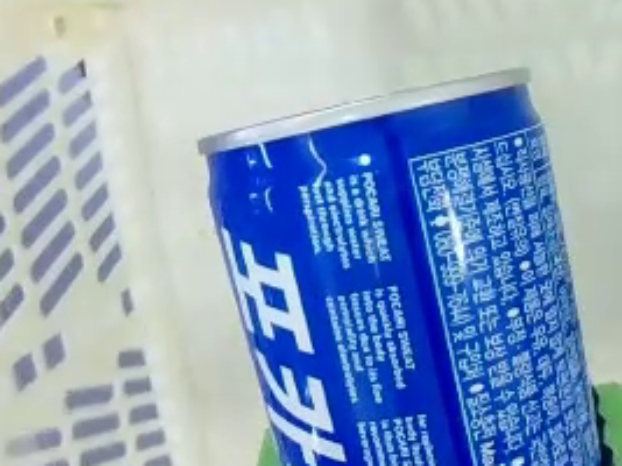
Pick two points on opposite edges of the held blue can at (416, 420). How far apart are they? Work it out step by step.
True size ≈ 4.9 cm
Endpoints: (280, 449), (590, 384)
Size in the image = √((590 - 280)² + (449 - 384)²) = 317 px
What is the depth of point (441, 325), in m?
0.113
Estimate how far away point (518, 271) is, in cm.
11.7
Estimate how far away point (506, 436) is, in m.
0.117
